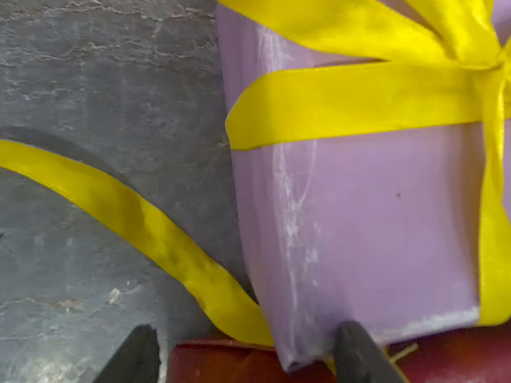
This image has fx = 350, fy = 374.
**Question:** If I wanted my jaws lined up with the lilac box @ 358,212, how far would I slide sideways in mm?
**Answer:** right: 33mm

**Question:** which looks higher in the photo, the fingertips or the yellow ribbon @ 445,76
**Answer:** the yellow ribbon @ 445,76

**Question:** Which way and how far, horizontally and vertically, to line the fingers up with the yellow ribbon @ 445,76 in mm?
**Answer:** right: 60mm, then up: 59mm

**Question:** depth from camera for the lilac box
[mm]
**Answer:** about 97mm

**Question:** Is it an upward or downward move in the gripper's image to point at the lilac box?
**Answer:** up

